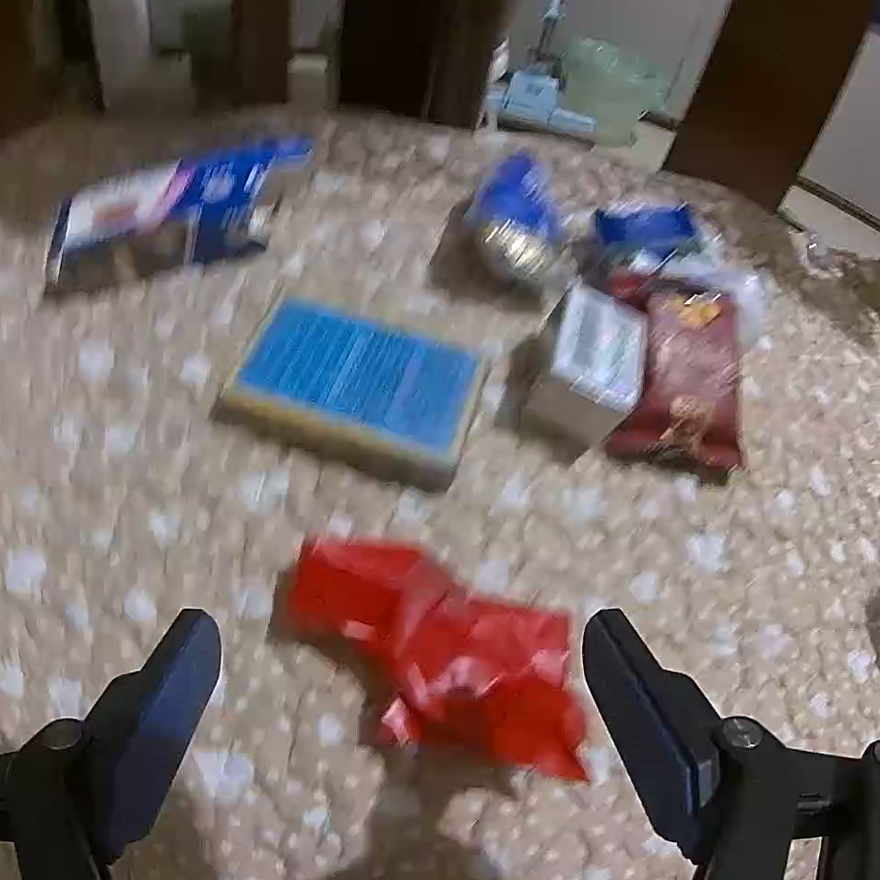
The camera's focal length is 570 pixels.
**When the blue-and-white carton @ (x=168, y=217) is the comparison point, does the crumpled red wrapper sit closer to the camera or farther from it?**
closer

**Horizontally in the photo, is the path from the blue-and-white carton @ (x=168, y=217) to the blue flat box @ (x=353, y=375) to the right or to the left?**
right

**Is the dark red snack bag @ (x=686, y=368) located up or down from the crumpled red wrapper, as seen in the picture?**
up

**From the viewpoint of the camera, is the dark red snack bag @ (x=686, y=368) to the right or left of the crumpled red wrapper?**
right

**In the picture, does the path from the blue-and-white carton @ (x=168, y=217) to the blue flat box @ (x=353, y=375) go down or up?**
down

